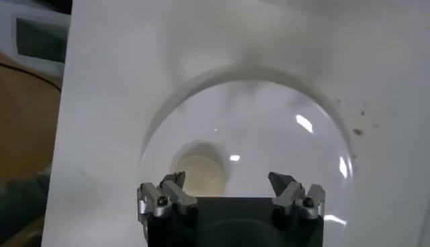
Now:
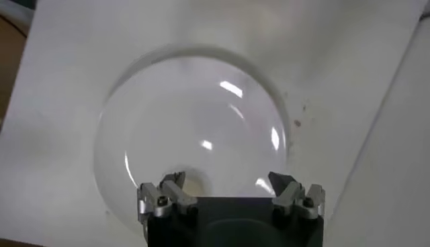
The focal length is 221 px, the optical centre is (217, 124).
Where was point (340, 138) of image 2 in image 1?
[413, 141]
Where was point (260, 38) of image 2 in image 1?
[297, 46]
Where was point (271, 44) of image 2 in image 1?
[310, 50]
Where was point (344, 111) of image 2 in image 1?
[412, 109]
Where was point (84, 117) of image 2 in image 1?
[125, 164]
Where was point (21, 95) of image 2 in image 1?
[61, 153]
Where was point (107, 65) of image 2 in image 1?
[140, 106]
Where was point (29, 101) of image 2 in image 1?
[69, 157]
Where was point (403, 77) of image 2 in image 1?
out of view
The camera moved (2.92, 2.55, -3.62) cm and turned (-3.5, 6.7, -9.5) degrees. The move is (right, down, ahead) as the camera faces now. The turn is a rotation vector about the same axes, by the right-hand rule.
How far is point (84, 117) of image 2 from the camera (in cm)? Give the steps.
Same point in image 1: (125, 164)
Lens distortion: small
Without the rotation = (125, 164) rotated by (3.5, -6.7, 9.5) degrees = (89, 134)
Parallax in y = 134 − 117 = 17 px
Pixels from centre = 134 − 124 = 10 px
Depth = (focal length × move down − pixels from centre × move ahead) ÷ parallax = (221 × 2.55 − 10 × (-3.62)) ÷ 17 = (563.55 − (-36.2)) ÷ 17 = 599.75 ÷ 17 = 35.3 cm
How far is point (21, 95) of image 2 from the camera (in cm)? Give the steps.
Same point in image 1: (61, 153)
Lens distortion: small
Without the rotation = (61, 153) rotated by (3.5, -6.7, 9.5) degrees = (17, 111)
Parallax in y = 111 − 95 = 16 px
Pixels from centre = 111 − 124 = -13 px
Depth = (focal length × move down − pixels from centre × move ahead) ÷ parallax = (221 × 2.55 − (-13) × (-3.62)) ÷ 16 = (563.55 − 47.06) ÷ 16 = 516.49 ÷ 16 = 32.3 cm
